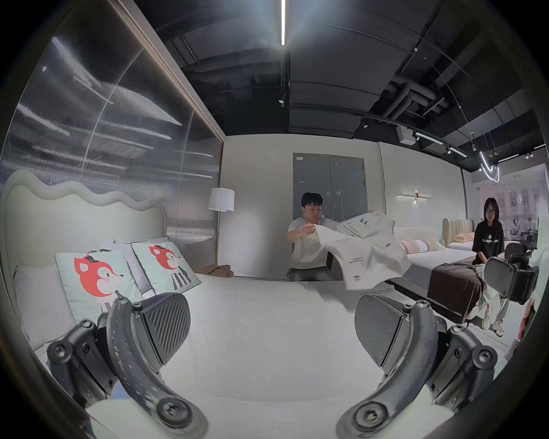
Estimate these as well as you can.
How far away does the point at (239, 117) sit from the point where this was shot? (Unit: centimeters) I'd estimate 301.4 cm.
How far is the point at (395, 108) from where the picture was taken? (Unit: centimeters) It's 234.1 cm away.
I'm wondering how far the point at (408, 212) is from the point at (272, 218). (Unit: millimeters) 2912 mm or so.
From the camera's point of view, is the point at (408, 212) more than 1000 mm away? yes
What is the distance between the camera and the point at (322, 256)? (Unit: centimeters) Approximately 155.4 cm.
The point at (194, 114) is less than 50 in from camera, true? no
